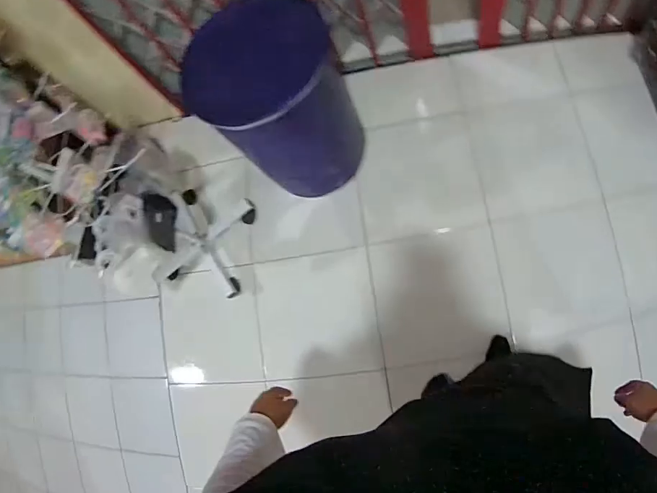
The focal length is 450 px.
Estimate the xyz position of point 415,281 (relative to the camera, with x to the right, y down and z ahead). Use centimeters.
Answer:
(26.4, 10.9, 134.2)

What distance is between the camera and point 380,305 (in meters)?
1.346

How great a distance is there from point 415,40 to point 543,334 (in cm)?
101.6

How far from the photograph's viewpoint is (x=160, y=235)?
1.066m

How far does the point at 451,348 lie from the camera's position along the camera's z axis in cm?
126.0

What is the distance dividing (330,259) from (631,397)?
1001 mm

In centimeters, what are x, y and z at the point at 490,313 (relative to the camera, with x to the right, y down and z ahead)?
(47.2, 20.6, 124.6)

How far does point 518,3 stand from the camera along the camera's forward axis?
1210mm

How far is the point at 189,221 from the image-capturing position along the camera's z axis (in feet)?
4.869

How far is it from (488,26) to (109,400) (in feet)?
6.505

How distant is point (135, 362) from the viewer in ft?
5.089

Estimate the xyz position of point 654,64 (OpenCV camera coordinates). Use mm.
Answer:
(1129, -615, 1146)

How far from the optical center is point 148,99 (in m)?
1.513

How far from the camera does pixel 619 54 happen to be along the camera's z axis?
1236 mm

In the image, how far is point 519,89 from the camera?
1.369 metres
